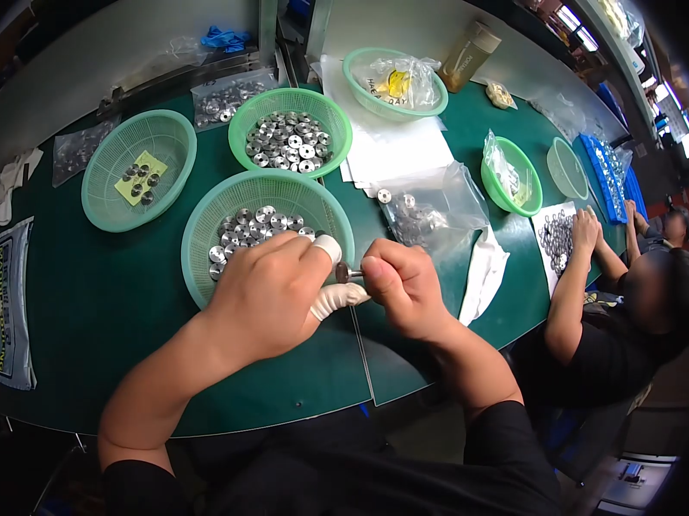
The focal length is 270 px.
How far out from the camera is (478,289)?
396 millimetres

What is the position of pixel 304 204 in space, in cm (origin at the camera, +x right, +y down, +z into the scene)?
(-5.1, -6.9, 33.1)

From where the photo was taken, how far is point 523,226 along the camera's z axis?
46.1 centimetres

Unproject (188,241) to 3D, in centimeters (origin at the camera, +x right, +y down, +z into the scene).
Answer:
(-16.9, -1.9, 25.1)

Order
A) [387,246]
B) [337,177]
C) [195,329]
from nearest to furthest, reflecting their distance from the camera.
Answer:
[195,329] → [387,246] → [337,177]

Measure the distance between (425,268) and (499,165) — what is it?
1.028 ft

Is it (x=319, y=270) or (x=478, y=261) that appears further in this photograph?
(x=478, y=261)

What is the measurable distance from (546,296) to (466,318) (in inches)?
10.10

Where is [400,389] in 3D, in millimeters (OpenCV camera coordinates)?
(82, 184, 335)

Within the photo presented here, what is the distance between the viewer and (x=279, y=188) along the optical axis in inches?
12.36

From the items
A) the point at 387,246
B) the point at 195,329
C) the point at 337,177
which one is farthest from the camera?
the point at 337,177

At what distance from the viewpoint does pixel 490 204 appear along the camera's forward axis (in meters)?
0.455

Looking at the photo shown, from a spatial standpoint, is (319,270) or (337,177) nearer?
(319,270)

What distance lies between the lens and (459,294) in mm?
388

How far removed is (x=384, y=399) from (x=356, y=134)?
404 millimetres

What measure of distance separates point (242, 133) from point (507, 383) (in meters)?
0.512

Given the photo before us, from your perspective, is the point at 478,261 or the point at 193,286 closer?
the point at 193,286

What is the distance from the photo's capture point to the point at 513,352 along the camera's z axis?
1.811 ft

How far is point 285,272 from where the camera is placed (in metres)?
0.175

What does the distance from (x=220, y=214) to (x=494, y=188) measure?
0.436 m

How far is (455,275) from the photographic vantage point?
39.4 cm

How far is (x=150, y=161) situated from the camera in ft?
1.011

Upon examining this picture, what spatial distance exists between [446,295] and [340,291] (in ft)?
0.798
